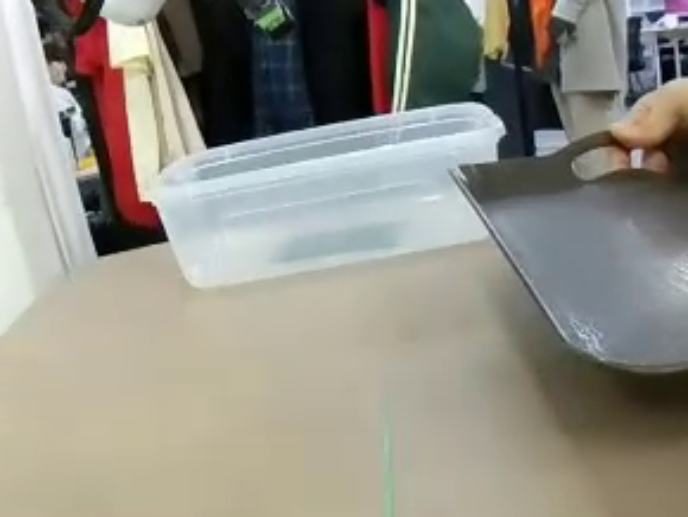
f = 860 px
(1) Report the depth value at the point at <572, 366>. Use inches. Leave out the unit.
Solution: 19.4
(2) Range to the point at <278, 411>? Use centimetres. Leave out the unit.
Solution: 50.7
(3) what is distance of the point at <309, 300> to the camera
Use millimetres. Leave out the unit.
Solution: 701
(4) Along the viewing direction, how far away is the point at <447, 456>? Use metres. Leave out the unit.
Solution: 0.419
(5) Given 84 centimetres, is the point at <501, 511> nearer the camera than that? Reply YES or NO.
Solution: YES
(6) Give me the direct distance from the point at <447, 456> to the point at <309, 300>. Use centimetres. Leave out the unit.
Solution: 30.1
